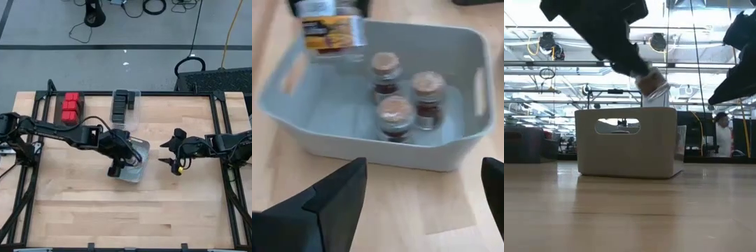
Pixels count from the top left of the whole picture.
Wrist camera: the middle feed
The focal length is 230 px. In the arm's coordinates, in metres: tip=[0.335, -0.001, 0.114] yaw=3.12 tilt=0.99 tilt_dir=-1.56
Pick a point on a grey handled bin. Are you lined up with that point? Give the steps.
Grey handled bin: pixel (387, 151)
Where the gripper would land if lowered vertically: (422, 225)
Gap right in the image ≈ -0.030 m
Gap up in the image ≈ 0.053 m
Image right, in the arm's axes = (cos(yaw), sin(yaw)) = (cos(3.12), sin(3.12)) = (-1.000, 0.022)
Image up, in the arm's axes = (-sin(yaw), cos(yaw)) = (-0.022, -1.000)
Move = gap right × image right + gap up × image up = -0.030 × (-1.000, 0.022) + 0.053 × (-0.022, -1.000) = (0.029, -0.054) m
Goal = tip + move = (0.335, -0.001) + (0.029, -0.054) = (0.364, -0.055) m
Distance to move = √(0.029² + (-0.054)²) = 0.061 m
Lined up (within 0.02 m)? 0.061 ≥ 0.02, so no
